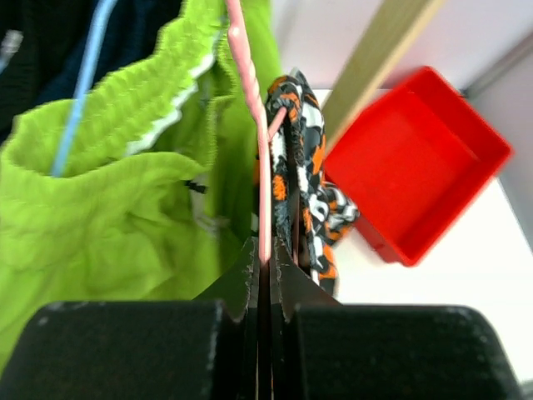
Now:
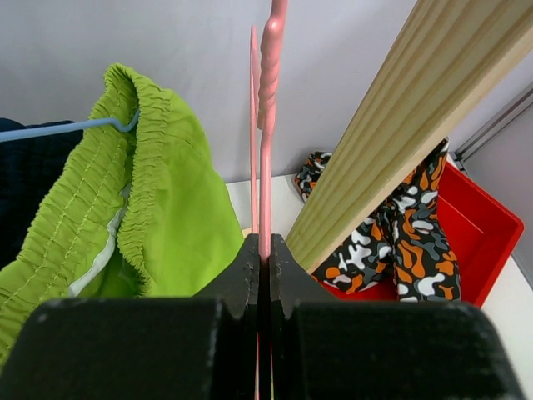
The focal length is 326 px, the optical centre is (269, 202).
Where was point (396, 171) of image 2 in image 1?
[431, 3]
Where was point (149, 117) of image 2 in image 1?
out of view
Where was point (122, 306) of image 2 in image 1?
on the gripper
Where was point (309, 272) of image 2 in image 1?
[337, 138]
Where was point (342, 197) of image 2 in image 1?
[381, 45]
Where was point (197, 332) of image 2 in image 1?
on the gripper
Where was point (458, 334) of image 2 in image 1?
on the gripper
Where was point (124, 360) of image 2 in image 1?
on the gripper
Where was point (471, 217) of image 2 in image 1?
[468, 145]
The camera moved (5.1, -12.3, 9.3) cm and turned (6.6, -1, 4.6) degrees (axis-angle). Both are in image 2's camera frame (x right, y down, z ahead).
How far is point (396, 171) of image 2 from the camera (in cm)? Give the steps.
In image 1: (431, 3)
Lens distortion: small
With the camera's turn undone = (431, 3) rotated by (-6.6, 1, -4.6) degrees = (414, 38)
Parallax in y = 38 - 171 = -133 px
Pixels from centre = 38 - 202 = -164 px
Depth = (focal length × move down - pixels from centre × move ahead) / parallax = (326 × (-12.3) - (-164) × 9.3) / (-133) = (-4009.8 - (-1525.2)) / (-133) = -2484.6 / (-133) = 18.7 cm
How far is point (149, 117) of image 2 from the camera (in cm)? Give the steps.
In image 1: out of view, so can't triangulate
Estimated depth ≈ 22.1 cm
